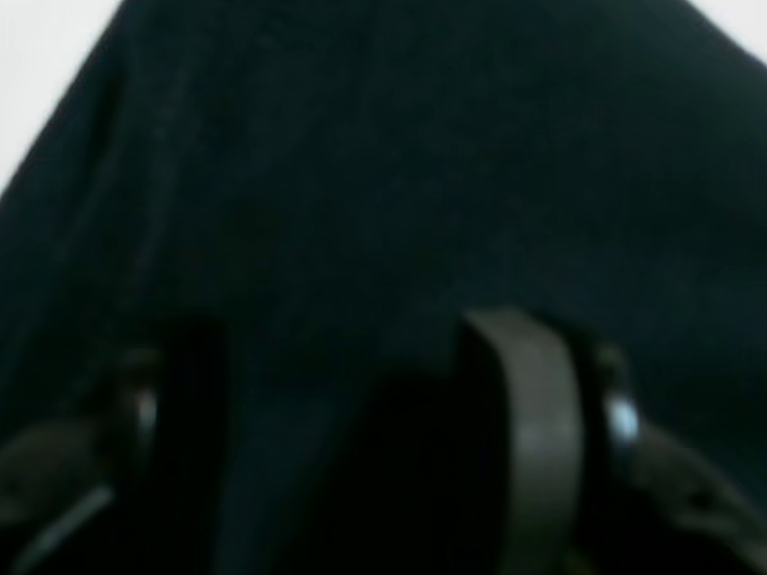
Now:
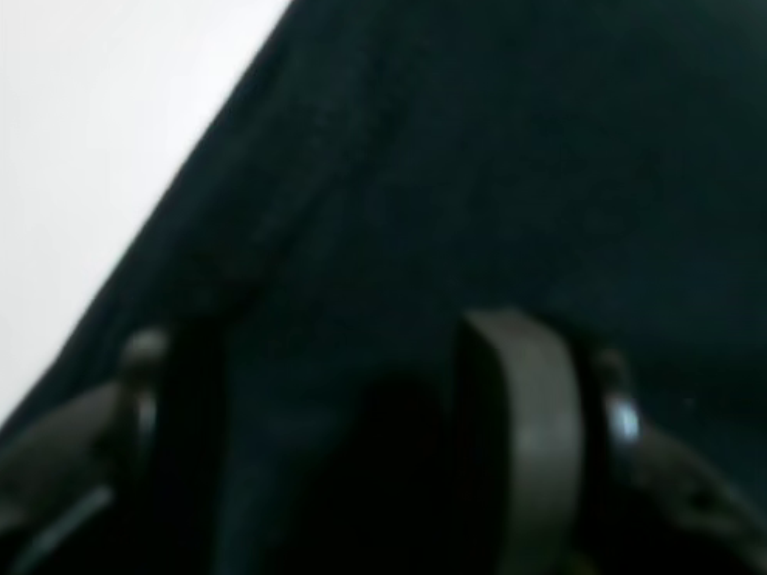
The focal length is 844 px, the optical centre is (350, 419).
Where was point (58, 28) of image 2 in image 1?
out of view
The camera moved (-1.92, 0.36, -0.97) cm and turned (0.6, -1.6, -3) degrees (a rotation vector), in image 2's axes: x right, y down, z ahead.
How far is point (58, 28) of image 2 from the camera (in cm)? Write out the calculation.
Same point in image 1: out of view, so can't triangulate
Estimated depth ≈ 12.6 cm
